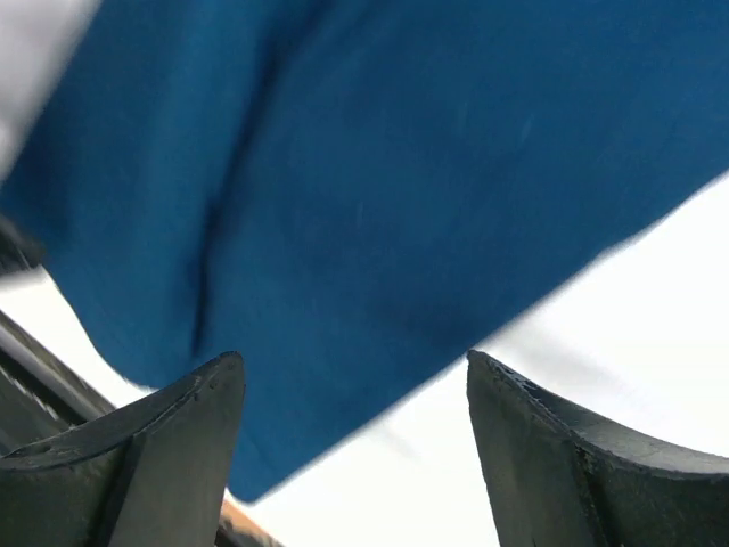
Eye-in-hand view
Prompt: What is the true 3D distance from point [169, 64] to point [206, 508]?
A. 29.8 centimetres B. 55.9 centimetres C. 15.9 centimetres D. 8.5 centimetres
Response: C. 15.9 centimetres

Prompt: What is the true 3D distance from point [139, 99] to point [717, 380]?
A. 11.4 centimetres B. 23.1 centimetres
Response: B. 23.1 centimetres

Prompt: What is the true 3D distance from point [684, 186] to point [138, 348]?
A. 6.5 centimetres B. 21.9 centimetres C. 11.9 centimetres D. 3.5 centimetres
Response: B. 21.9 centimetres

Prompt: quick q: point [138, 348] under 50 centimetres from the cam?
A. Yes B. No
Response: A. Yes

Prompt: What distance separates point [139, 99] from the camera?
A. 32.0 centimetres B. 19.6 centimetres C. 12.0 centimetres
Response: B. 19.6 centimetres

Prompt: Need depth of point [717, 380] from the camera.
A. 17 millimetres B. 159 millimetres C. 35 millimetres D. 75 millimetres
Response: B. 159 millimetres

